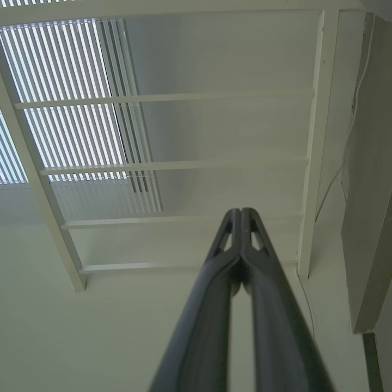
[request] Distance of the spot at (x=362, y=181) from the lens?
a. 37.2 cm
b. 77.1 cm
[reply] b. 77.1 cm
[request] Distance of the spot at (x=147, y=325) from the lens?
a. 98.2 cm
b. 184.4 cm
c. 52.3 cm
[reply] a. 98.2 cm
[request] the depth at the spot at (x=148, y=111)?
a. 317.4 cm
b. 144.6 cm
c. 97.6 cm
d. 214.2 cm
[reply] c. 97.6 cm
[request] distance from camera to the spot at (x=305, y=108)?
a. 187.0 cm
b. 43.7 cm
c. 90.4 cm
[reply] c. 90.4 cm
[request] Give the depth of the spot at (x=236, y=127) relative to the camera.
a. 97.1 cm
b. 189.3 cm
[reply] a. 97.1 cm
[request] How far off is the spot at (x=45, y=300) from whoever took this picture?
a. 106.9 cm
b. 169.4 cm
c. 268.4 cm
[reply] a. 106.9 cm
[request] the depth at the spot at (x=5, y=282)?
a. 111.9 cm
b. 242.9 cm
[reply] a. 111.9 cm
